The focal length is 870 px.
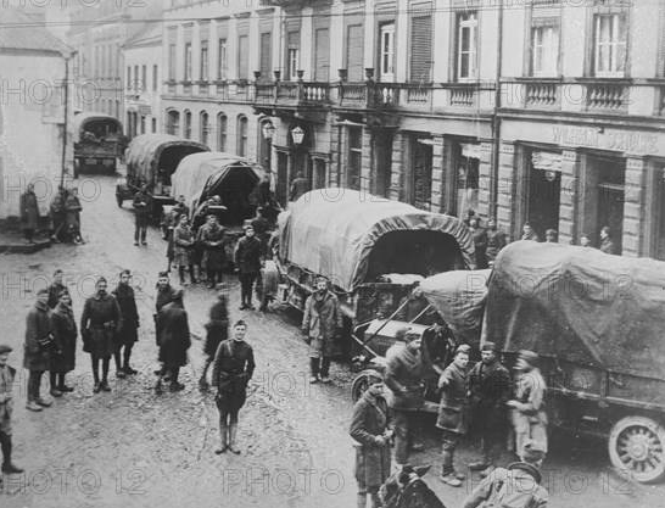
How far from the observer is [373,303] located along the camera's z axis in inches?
547

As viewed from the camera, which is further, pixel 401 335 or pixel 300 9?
pixel 300 9

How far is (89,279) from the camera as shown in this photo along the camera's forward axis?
19.7 m

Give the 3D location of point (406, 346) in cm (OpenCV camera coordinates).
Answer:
(89, 112, 1057)

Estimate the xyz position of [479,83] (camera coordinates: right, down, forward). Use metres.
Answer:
(3.45, -4.01, 20.52)

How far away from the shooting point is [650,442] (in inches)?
388

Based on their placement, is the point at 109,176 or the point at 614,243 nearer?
the point at 614,243

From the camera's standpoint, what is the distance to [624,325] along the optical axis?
10130mm

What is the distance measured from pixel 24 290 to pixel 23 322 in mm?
2369

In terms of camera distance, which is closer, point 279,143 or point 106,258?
point 106,258

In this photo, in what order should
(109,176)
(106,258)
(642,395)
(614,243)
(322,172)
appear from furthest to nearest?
1. (109,176)
2. (322,172)
3. (106,258)
4. (614,243)
5. (642,395)

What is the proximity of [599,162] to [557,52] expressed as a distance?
268cm

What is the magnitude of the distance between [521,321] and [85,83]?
46528 mm

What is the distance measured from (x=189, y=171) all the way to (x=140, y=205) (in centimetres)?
170

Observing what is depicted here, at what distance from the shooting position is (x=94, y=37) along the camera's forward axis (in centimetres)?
5183

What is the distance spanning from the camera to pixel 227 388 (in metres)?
10.8

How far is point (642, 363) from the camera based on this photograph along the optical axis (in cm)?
993

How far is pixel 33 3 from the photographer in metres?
22.2

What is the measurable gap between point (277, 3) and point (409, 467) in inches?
995

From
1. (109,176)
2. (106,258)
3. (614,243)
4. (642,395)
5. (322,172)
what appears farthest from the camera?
(109,176)

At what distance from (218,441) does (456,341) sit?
3404 mm

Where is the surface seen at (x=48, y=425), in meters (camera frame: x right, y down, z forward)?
(-3.73, 2.25, 11.47)

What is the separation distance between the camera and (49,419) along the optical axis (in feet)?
38.3
